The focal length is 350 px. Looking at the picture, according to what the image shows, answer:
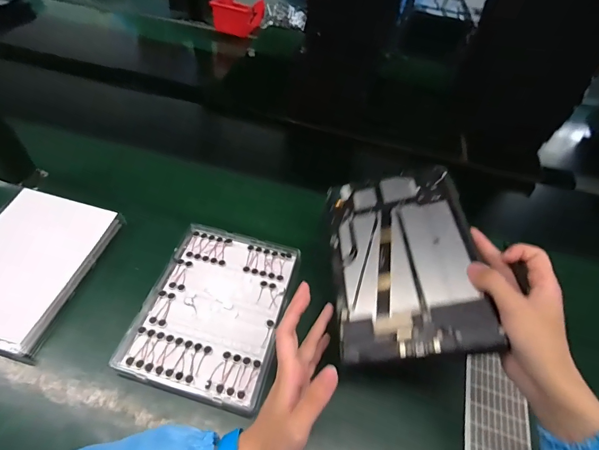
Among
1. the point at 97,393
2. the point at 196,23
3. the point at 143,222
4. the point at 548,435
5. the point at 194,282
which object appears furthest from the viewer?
the point at 196,23

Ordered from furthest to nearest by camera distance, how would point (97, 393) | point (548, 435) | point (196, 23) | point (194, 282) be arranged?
point (196, 23) > point (194, 282) > point (97, 393) > point (548, 435)

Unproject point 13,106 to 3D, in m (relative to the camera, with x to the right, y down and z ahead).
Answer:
(-0.466, -0.193, 0.557)

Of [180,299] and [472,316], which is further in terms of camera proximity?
[180,299]

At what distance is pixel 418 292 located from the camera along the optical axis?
36.0 cm

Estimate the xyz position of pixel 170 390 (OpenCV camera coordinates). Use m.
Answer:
(-0.140, 0.180, 0.377)

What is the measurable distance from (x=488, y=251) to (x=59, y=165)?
73.9 cm

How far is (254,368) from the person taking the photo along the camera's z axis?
39.3 cm

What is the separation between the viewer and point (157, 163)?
603mm

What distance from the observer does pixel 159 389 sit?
0.385m

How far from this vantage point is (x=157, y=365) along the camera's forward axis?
1.269 ft

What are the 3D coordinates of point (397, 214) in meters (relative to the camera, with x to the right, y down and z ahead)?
(0.121, -0.013, 0.435)

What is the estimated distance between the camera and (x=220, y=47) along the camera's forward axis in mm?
1044

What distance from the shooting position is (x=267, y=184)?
70.4cm

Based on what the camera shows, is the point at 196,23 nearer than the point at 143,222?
No

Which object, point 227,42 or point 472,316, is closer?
point 472,316

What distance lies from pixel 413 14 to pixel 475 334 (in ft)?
2.867

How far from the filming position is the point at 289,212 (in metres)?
0.715

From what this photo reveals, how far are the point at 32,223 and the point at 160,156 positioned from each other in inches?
8.59

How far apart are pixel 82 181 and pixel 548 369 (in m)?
0.811

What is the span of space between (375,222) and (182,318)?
26.5cm

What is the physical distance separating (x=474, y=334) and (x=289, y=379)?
170mm

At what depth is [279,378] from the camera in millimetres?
320
